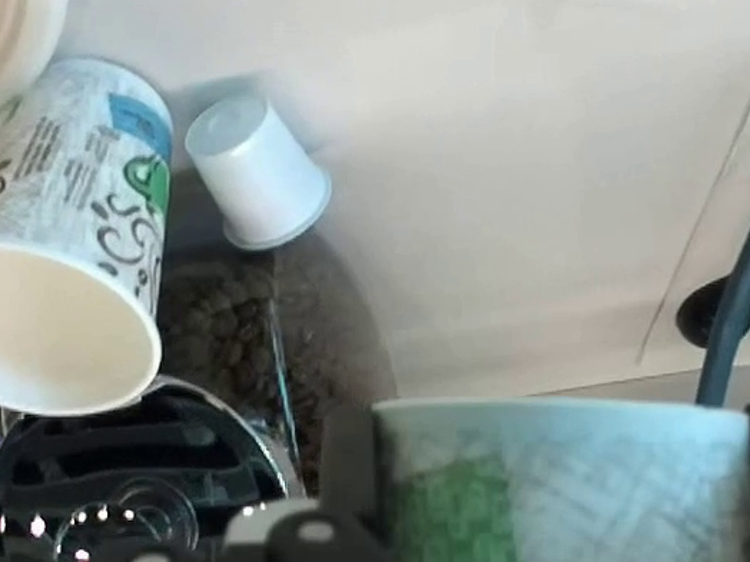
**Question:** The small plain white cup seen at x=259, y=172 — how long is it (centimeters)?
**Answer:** 6.2 centimeters

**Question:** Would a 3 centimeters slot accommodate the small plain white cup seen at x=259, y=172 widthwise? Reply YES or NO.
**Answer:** NO

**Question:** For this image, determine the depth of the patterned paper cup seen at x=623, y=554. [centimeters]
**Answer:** 14.6 centimeters

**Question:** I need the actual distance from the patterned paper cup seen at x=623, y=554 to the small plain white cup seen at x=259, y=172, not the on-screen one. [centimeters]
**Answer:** 29.1 centimeters

